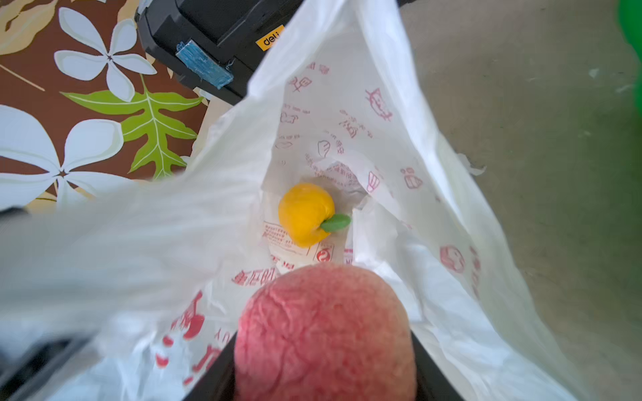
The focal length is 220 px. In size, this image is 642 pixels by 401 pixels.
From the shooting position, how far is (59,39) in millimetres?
380

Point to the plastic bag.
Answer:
(382, 156)

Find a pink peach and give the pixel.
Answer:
(324, 333)

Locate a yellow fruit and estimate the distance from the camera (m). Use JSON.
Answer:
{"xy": [306, 213], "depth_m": 0.237}

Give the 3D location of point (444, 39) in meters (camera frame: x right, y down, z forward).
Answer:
(0.134, -0.161, 0.242)

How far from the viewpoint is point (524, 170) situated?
187 mm

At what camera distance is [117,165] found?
1.598 ft

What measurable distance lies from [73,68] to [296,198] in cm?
49.4

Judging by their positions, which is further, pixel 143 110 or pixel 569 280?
pixel 143 110

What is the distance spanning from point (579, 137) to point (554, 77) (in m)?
0.052

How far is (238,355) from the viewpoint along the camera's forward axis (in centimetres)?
6.6

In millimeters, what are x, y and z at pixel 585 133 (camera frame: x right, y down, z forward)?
(201, -47, 170)

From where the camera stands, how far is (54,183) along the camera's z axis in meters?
0.426

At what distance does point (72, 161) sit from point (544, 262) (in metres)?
0.711

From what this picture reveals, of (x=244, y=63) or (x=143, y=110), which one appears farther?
(x=143, y=110)

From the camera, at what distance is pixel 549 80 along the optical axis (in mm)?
187

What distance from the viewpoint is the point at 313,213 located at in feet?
0.780

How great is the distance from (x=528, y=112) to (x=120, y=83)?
0.649 m

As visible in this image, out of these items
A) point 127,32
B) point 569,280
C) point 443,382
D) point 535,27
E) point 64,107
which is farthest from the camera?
point 127,32

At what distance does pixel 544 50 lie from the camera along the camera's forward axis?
192 millimetres
